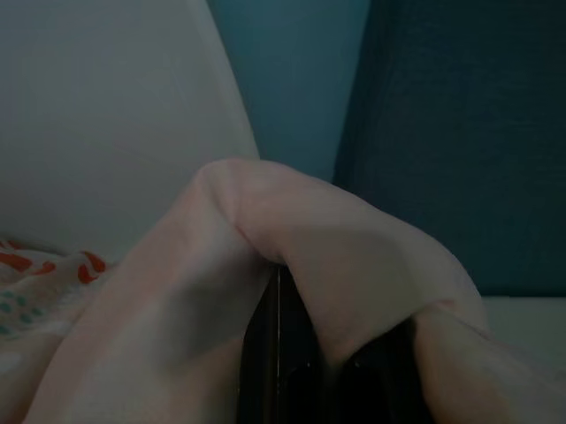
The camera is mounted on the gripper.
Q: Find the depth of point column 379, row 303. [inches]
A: approx. 2.6 in
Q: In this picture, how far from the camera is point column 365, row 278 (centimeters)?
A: approx. 7.2 cm
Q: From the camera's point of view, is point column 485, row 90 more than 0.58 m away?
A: no
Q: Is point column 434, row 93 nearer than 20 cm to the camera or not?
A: no
